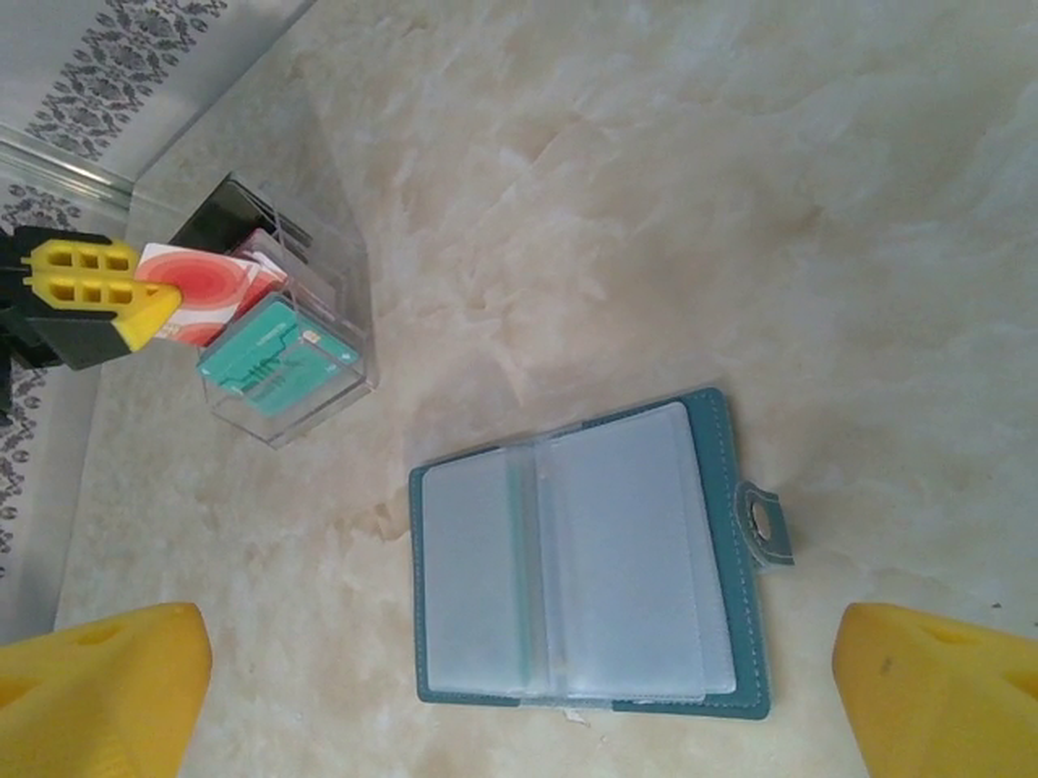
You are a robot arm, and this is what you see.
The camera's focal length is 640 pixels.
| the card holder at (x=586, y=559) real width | 102 millimeters |
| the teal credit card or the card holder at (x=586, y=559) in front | the card holder |
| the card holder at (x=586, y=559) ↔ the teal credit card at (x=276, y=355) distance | 222 millimeters |
